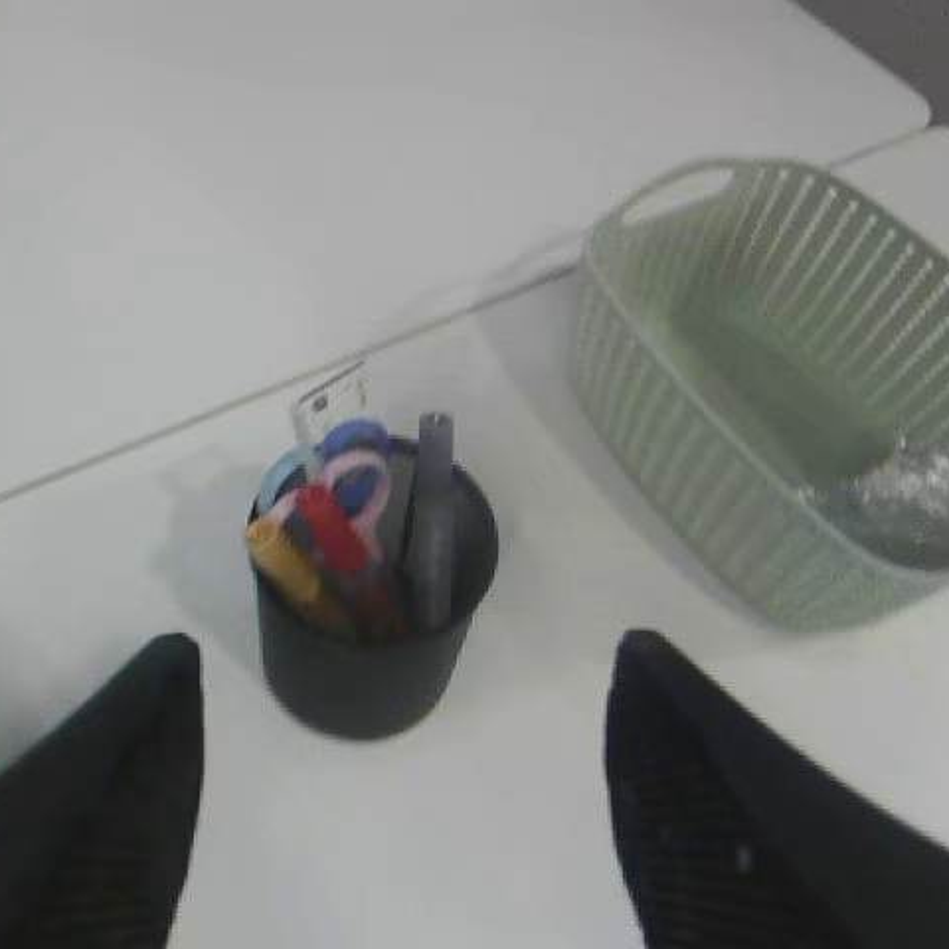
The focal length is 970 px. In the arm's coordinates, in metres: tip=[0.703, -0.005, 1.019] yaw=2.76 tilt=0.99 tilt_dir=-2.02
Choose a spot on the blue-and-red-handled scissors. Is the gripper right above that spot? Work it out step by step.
Blue-and-red-handled scissors: pixel (335, 497)
Where the gripper would land: below the picture
Offset right in the picture: about -0.005 m
Offset up in the picture: about 0.124 m
Picture right, in the arm's axes = (cos(yaw), sin(yaw)) = (cos(2.76), sin(2.76)) = (-0.928, 0.372)
Picture up, in the arm's axes = (-sin(yaw), cos(yaw)) = (-0.372, -0.928)
Move = offset right * picture right + offset up * picture up = -0.005 * (-0.928, 0.372) + 0.124 * (-0.372, -0.928) = (-0.041, -0.117) m
New position = tip + move = (0.703, -0.005) + (-0.041, -0.117) = (0.662, -0.122) m
Distance to move = sqrt((-0.041)^2 + (-0.117)^2) = 0.124 m
Lined up (within 0.02 m)? 0.124 >= 0.02, so no
